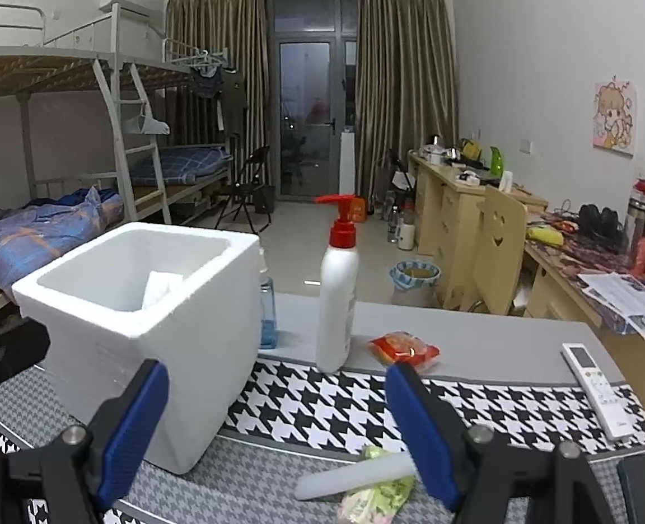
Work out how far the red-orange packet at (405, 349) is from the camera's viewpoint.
390 mm

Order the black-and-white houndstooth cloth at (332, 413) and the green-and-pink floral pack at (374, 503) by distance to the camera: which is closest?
The green-and-pink floral pack

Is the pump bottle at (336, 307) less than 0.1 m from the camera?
No

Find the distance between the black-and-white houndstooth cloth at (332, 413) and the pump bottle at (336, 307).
109 mm

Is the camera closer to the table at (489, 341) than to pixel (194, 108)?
Yes

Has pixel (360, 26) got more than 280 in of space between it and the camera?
No

